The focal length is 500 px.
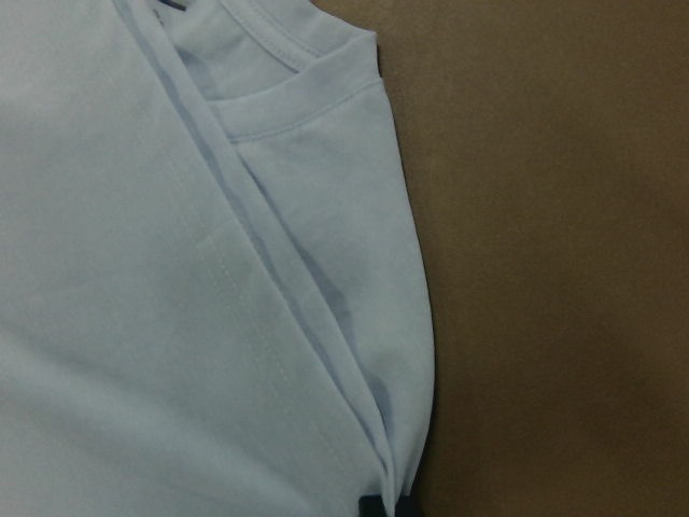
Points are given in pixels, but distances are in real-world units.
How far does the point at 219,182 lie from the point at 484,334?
11.3 centimetres

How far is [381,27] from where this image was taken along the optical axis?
18.4 cm

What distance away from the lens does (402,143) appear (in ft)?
0.57

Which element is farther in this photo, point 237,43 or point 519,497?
point 237,43

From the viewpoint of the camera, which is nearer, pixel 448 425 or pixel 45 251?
pixel 448 425

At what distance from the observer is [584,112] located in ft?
0.53

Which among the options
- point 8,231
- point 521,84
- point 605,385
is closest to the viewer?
point 605,385

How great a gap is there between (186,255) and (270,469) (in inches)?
3.30

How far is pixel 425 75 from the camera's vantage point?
17.7cm

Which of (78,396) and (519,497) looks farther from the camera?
(78,396)

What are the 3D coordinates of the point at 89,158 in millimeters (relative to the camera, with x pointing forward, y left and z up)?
(211, 109, 42)

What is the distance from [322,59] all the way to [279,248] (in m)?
0.07

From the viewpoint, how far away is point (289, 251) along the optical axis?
7.09 inches

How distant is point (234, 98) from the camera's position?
0.644 feet

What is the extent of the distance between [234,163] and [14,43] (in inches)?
5.42

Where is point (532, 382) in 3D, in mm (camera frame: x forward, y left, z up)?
(152, -57, -39)

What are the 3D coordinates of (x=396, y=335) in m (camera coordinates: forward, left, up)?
(0.165, -0.017, -0.026)

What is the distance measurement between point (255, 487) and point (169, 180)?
120 millimetres

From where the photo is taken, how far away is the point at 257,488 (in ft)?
0.56

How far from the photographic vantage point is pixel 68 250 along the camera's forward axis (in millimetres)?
207

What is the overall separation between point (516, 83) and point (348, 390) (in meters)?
0.12

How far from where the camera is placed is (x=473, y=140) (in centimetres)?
16.9

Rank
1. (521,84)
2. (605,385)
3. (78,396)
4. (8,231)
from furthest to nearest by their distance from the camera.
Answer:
(8,231), (78,396), (521,84), (605,385)
